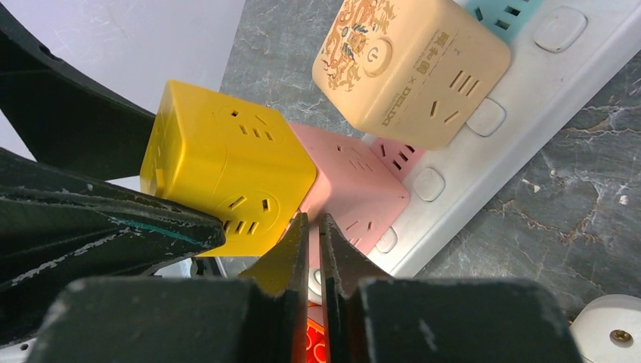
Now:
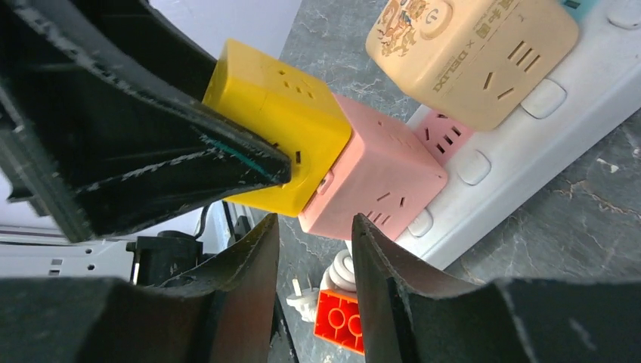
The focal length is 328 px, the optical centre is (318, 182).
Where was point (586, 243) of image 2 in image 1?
[520, 259]
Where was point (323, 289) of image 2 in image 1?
hidden
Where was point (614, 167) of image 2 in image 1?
[536, 187]
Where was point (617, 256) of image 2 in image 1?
[545, 270]
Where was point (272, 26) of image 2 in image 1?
[213, 41]
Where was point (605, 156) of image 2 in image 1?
[528, 176]
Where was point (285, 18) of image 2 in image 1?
[226, 33]
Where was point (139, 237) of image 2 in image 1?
hidden
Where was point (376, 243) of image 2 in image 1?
on the gripper
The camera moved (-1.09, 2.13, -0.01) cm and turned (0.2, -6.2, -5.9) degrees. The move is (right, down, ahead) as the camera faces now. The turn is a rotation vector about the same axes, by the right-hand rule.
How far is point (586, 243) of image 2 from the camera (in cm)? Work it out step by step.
Match in image 1: (520, 259)
Lens distortion: small
Without the rotation = (520, 259) rotated by (-0.2, 6.2, 5.9) degrees = (563, 290)
Shift in y = 290 − 243 = 47 px
Pixels from centre = 290 − 182 = 108 px
Depth = (focal length × move down − pixels from centre × move ahead) / shift = (328 × 2.13 − 108 × (-0.01)) / 47 = (698.64 − (-1.08)) / 47 = 699.72 / 47 = 14.9 cm
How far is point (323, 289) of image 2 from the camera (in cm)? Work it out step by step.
Match in image 1: hidden, so can't triangulate
Depth ≈ 23.9 cm
